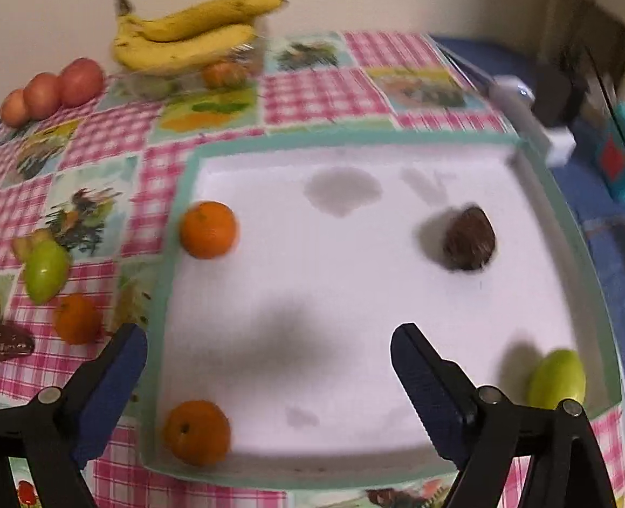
point (75, 357) vs point (242, 464), which is further away

Point (75, 357)

If I'm looking through this camera, how far away is point (361, 97) (centimetres)? No need to be exact. Don't use digits.

Thirty-one centimetres

depth from camera for point (426, 373)
Give it in centimetres. No need to be exact. Don't use digits.

Eight centimetres

Point (74, 312) or point (373, 198): which one is farther away from the camera?

Point (373, 198)

From where this photo was taken, how far away is point (12, 384) (centimetres)? No need to be exact. Don't use digits.

Seventeen centimetres

